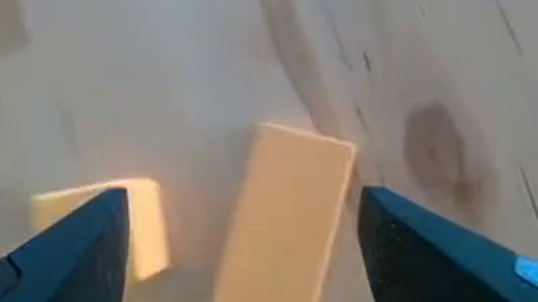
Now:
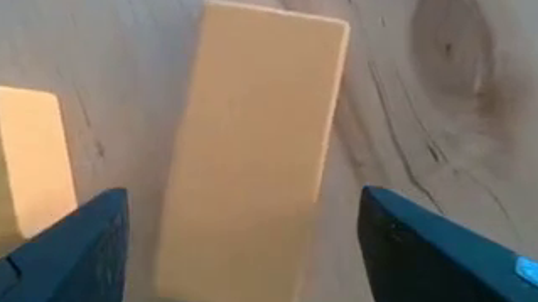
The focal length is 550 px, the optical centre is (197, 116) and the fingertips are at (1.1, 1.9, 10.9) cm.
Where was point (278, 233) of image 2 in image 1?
[303, 283]
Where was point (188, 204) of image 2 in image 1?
[240, 261]
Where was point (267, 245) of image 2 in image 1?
[295, 291]
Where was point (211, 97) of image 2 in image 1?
[262, 194]
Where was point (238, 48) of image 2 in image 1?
[280, 161]
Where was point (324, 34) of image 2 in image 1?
[338, 151]
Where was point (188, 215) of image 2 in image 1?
[240, 267]
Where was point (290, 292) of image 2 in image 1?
out of view
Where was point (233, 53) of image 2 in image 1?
[277, 165]
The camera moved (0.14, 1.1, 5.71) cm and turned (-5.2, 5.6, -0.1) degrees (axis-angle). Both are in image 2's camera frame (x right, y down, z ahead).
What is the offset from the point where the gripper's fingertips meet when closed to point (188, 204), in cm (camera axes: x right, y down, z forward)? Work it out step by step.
Same point in image 1: (240, 261)
Lens distortion: small
With the camera's turn undone = (240, 261) rotated by (5.2, -5.6, 0.1) degrees = (186, 208)
Parallax in y = 208 - 204 = 4 px, too small to triangulate
Depth ≈ 10.1 cm
Right of the camera = (x - centre x) × depth / focal length = (188 - 197) × 10.1 / 550 = -0.2 cm
Down from the camera = (y - centre y) × depth / focal length = (204 - 116) × 10.1 / 550 = 1.6 cm
From the fingertips = (right, down, depth) - fingertips = (-0.2, 1.6, 10.1) - (1.1, 1.9, 10.9) = (-1.3, -0.3, -0.8) cm
If I closed now, would that point be between the fingertips? yes
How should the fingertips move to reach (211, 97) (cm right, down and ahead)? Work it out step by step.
Same point in image 1: (262, 194)
Lens distortion: small
With the camera's turn undone = (262, 194) rotated by (5.2, -5.6, 0.1) degrees = (207, 143)
Parallax in y = 143 - 97 = 46 px
Pixels from centre = 143 - 116 = 27 px
Depth = (focal length × move down - pixels from centre × move ahead) / parallax = (550 × 1.1 - 27 × 5.71) / 46 = (605 - 154.17) / 46 = 450.83 / 46 = 9.8 cm
Right of the camera = (x - centre x) × depth / focal length = (211 - 197) × 9.8 / 550 = 0.2 cm
Down from the camera = (y - centre y) × depth / focal length = (97 - 116) × 9.8 / 550 = -0.3 cm
From the fingertips = (right, down, depth) - fingertips = (0.2, -0.3, 9.8) - (1.1, 1.9, 10.9) = (-0.9, -2.2, -1.1) cm
If I closed now, would that point be between the fingertips? no
